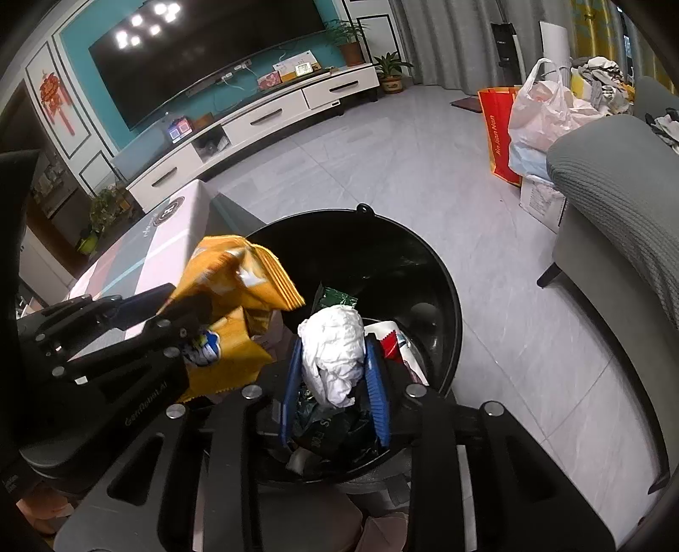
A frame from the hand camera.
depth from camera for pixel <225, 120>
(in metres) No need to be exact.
1.4
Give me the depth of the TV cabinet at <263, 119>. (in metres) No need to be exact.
1.5
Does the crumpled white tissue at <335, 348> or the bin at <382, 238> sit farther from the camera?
bin
